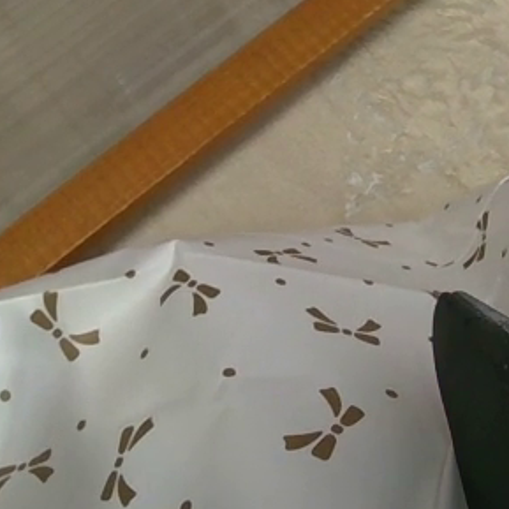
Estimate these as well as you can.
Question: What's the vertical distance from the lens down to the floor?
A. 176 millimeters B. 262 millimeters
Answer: B

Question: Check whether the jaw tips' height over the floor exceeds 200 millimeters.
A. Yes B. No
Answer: B

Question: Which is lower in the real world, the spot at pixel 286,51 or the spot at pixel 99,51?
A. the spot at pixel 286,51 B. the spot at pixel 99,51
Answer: B

